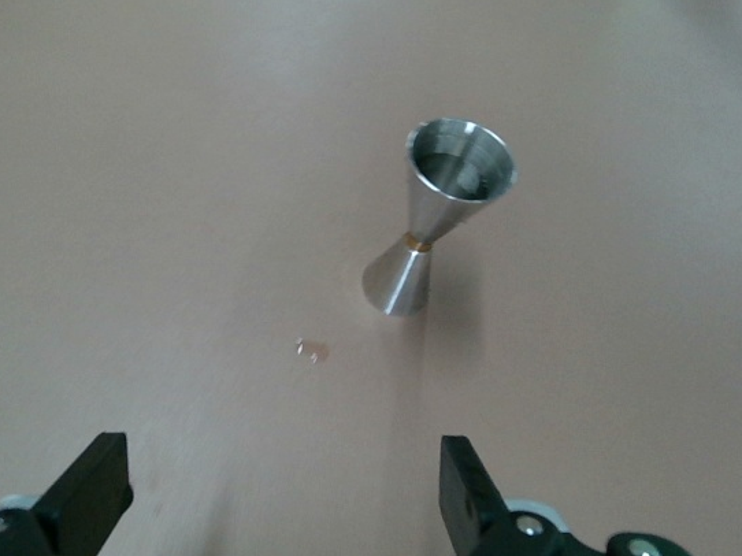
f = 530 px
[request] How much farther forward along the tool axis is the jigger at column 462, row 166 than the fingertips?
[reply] 0.097 m.
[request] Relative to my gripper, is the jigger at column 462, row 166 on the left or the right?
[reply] Right.
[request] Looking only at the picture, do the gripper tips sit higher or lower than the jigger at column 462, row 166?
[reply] Lower.
